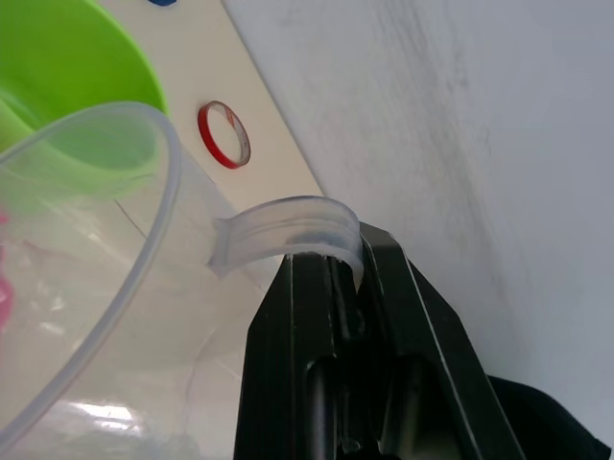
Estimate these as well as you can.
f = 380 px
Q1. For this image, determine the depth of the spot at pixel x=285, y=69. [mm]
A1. 636 millimetres

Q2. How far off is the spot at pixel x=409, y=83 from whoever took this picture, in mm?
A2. 601 millimetres

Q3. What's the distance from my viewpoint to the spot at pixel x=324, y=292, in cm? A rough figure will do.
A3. 7 centimetres

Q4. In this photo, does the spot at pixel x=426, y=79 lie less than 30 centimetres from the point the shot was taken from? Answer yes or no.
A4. no

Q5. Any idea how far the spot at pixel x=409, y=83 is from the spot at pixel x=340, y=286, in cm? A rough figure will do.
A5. 61 centimetres

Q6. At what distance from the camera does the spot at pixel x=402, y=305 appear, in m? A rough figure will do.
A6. 0.06 metres

